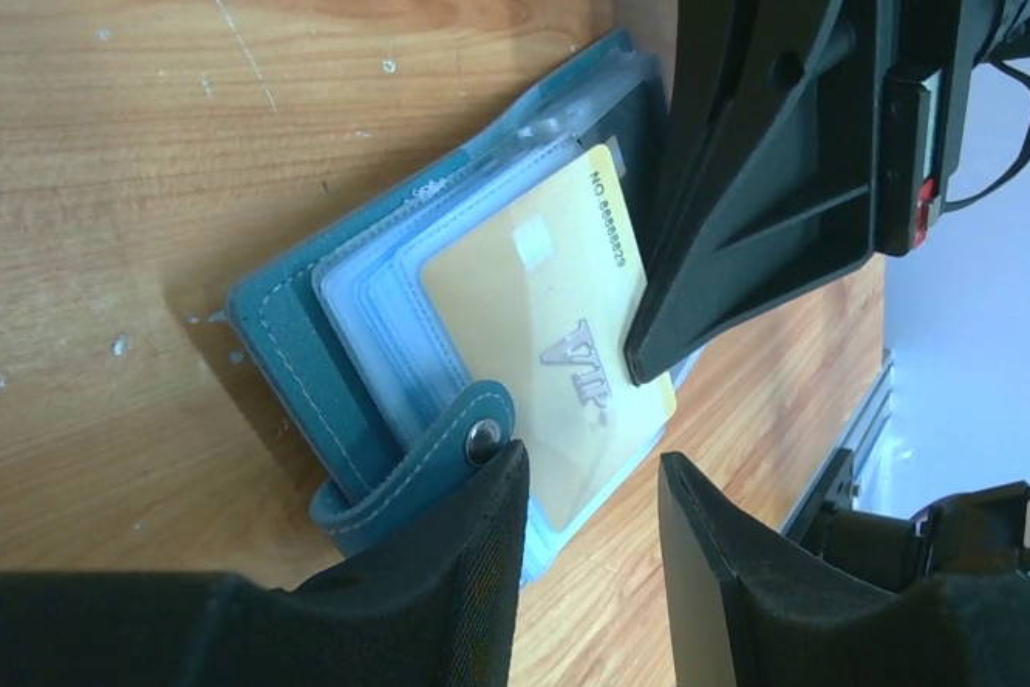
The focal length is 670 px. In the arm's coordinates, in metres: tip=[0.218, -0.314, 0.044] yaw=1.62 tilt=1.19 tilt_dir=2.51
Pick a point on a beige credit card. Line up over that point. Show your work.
Beige credit card: at (535, 285)
Going straight down, the gripper lands at: (470, 443)
Gap right in the image: about -0.003 m
Gap up in the image: about 0.039 m
Image right, in the arm's axes = (cos(yaw), sin(yaw)) = (cos(1.62), sin(1.62)) = (-0.049, 0.999)
Image up, in the arm's axes = (-sin(yaw), cos(yaw)) = (-0.999, -0.049)
Move = gap right * image right + gap up * image up = -0.003 * (-0.049, 0.999) + 0.039 * (-0.999, -0.049) = (-0.039, -0.005) m
Target = tip + move = (0.218, -0.314) + (-0.039, -0.005) = (0.179, -0.319) m
Distance to move = sqrt((-0.039)^2 + (-0.005)^2) = 0.039 m
Lined up to begin with (within 0.02 m)? 0.039 >= 0.02, so no
